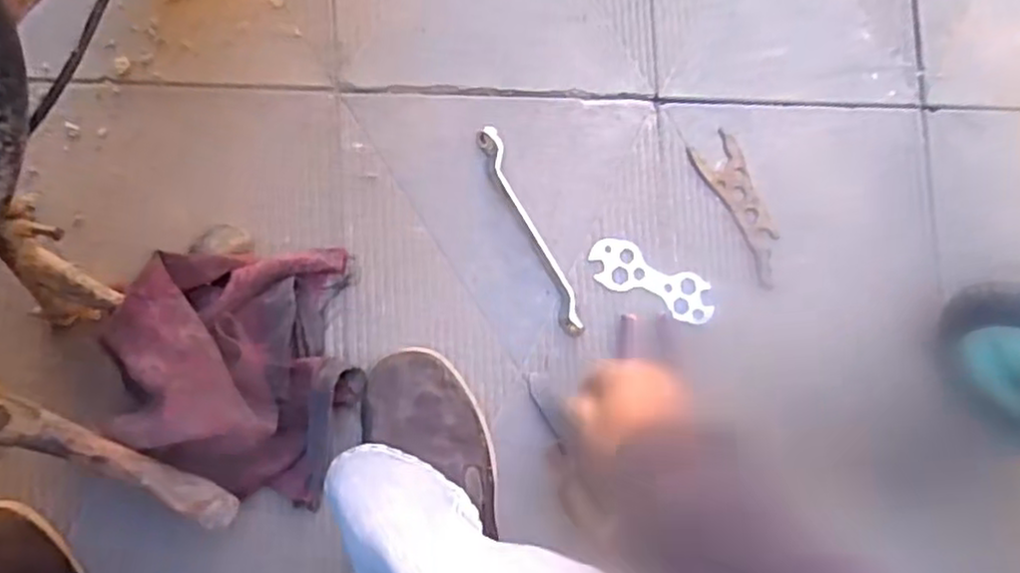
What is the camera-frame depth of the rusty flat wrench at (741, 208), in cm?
68.1
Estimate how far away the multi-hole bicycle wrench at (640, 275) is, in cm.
65.6
